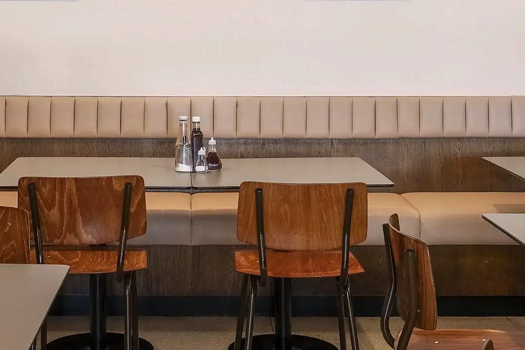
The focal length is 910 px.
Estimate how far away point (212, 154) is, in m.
4.145
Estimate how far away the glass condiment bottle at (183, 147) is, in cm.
412.9
